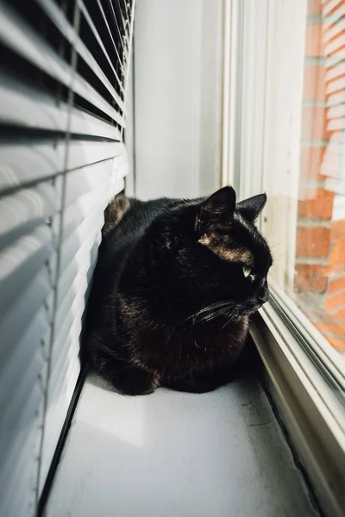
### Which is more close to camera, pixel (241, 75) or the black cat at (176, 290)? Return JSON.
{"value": "black cat at (176, 290)"}

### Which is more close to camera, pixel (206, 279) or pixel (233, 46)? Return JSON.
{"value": "pixel (206, 279)"}

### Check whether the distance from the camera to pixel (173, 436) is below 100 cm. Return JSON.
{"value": true}

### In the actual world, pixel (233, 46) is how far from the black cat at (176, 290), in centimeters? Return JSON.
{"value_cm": 52.2}

